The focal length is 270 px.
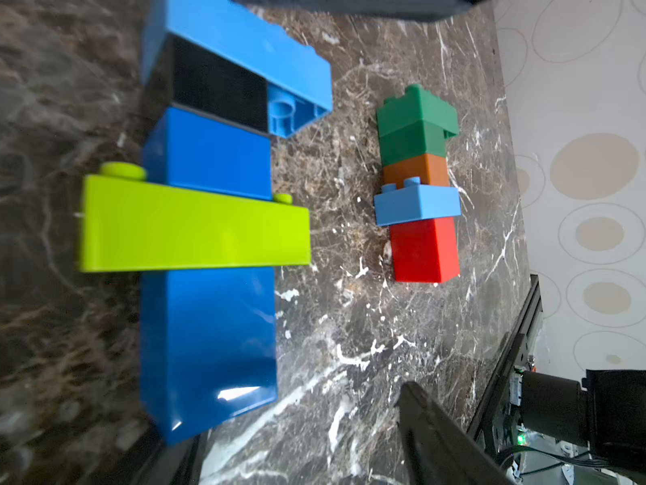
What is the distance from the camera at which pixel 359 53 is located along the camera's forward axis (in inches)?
7.45

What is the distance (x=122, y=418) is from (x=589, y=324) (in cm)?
75.9

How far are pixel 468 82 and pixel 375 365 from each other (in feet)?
1.172

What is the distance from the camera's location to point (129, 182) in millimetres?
58

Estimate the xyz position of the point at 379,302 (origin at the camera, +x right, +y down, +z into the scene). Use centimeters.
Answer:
(3.7, 3.7, 18.4)

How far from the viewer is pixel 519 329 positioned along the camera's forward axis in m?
0.450

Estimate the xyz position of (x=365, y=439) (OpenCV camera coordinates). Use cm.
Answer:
(2.4, 10.9, 16.2)

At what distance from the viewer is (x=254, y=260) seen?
0.079 metres

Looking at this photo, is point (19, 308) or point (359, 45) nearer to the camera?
point (19, 308)

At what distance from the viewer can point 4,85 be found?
6.5cm

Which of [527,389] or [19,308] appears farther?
[527,389]

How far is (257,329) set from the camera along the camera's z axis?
8.0 cm

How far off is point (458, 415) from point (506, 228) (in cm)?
29.4

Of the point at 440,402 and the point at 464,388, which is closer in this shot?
the point at 440,402

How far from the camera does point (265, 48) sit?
0.286 ft

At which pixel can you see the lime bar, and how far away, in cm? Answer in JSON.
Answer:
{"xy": [194, 226], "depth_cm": 6.7}

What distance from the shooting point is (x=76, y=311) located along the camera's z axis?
0.073 metres

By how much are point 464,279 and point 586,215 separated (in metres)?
0.412

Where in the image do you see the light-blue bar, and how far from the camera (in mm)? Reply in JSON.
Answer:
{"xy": [240, 45], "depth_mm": 81}
